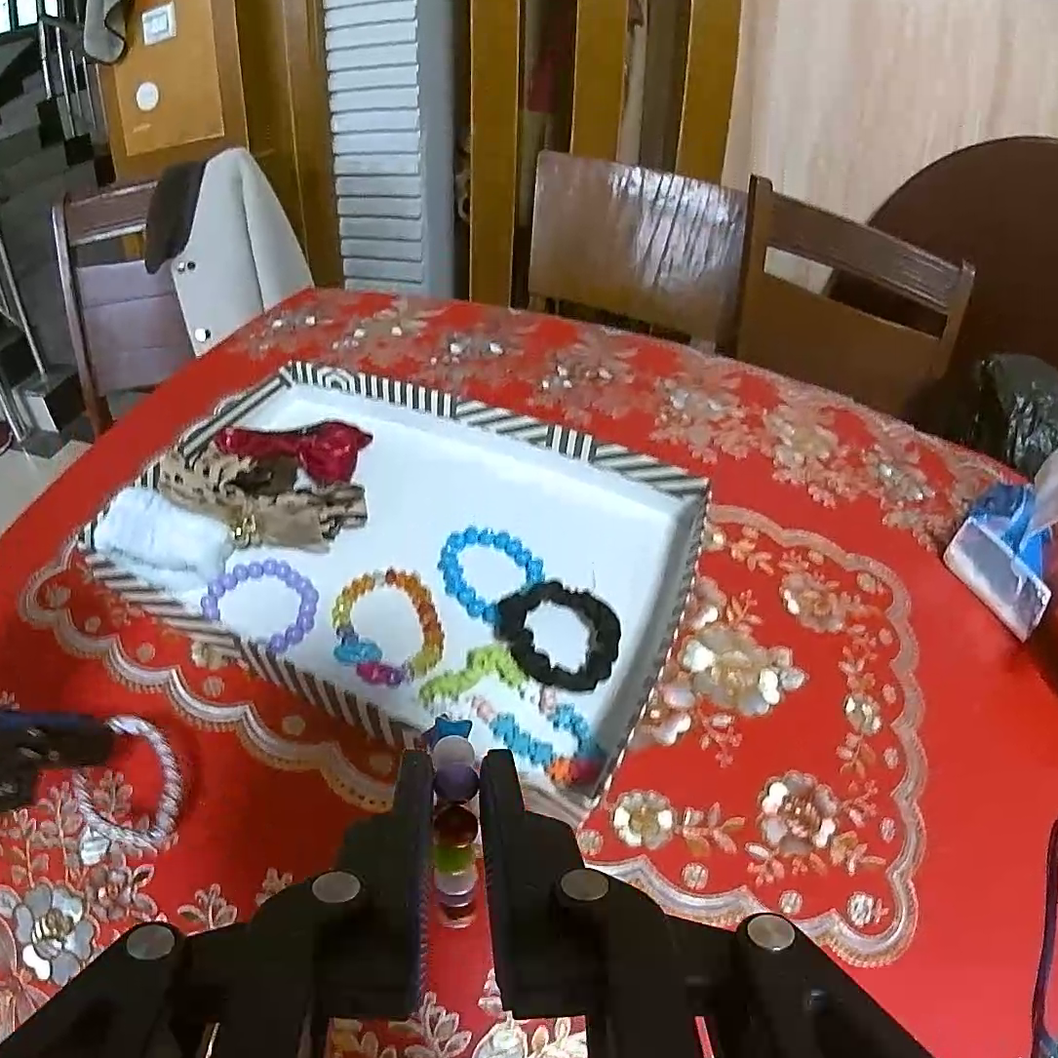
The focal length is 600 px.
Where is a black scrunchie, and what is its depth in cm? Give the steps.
Location: (515, 607)
Edges: (496, 613), (616, 656)
Apparent size = √((616 - 496)² + (656 - 613)²) = 127 px
Real size ≈ 6.4 cm
Distance = focal length · real size / apparent size = 600 · 6.4 / 127 = 30.2 cm
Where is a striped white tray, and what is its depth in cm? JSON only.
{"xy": [612, 520], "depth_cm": 36.4}
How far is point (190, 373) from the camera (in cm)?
51.1
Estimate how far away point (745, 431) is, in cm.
44.2
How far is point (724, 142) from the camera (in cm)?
64.0
